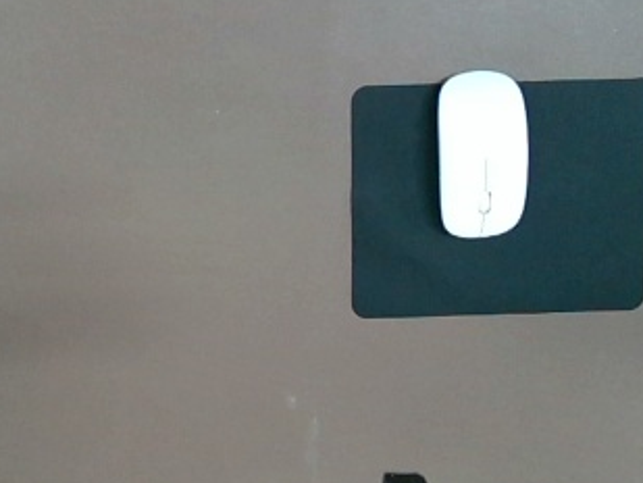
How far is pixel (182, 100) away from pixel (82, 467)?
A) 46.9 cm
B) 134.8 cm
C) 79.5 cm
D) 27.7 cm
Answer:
D
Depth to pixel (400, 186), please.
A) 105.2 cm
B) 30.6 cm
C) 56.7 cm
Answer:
C
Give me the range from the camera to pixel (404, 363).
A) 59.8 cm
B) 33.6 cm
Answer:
A
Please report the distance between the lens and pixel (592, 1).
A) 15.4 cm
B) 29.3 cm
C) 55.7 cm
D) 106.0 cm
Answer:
C
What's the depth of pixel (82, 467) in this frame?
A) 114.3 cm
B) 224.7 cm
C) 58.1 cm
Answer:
C
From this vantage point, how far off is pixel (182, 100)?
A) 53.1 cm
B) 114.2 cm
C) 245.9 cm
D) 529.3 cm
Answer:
A
